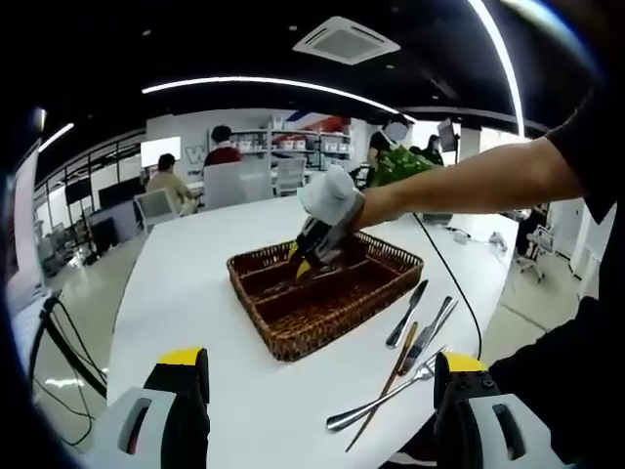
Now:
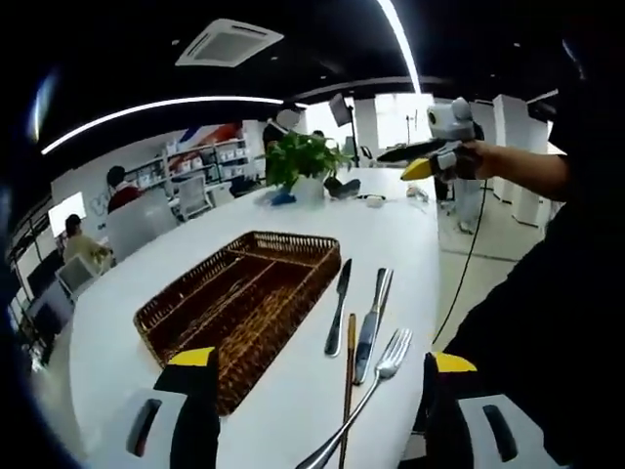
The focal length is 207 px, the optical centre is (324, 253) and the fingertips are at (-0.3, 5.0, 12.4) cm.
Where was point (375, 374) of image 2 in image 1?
[416, 373]
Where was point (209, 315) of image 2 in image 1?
[298, 282]
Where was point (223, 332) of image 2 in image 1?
[306, 300]
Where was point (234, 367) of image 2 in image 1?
[312, 329]
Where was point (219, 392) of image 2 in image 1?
[295, 342]
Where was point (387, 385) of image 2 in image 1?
[421, 384]
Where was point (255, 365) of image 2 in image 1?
[329, 333]
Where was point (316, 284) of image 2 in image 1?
[396, 290]
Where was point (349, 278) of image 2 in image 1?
[421, 295]
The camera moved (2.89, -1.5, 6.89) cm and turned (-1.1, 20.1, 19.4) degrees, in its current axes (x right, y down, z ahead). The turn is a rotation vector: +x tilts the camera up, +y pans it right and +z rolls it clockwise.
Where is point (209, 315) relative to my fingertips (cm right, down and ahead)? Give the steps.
Same point in image 1: (298, 282)
Lens distortion: too large to triangulate
Depth by eye ≈ 30.1 cm
Right of the camera ≈ -19.5 cm
Down from the camera ≈ 10.5 cm
From the fingertips = (right, down, depth) − fingertips = (-19.5, 10.5, 30.1) − (-0.3, 5.0, 12.4) = (-19.2, 5.5, 17.7) cm
Would closing now pinch that exact spot? no
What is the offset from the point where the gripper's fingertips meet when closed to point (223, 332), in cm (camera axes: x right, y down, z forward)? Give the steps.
Same point in image 1: (306, 300)
Lens distortion: too large to triangulate
Depth by eye ≈ 25.6 cm
Right of the camera ≈ -14.5 cm
Down from the camera ≈ 11.4 cm
From the fingertips = (right, down, depth) − fingertips = (-14.5, 11.4, 25.6) − (-0.3, 5.0, 12.4) = (-14.2, 6.4, 13.2) cm
Would closing now pinch that exact spot? no
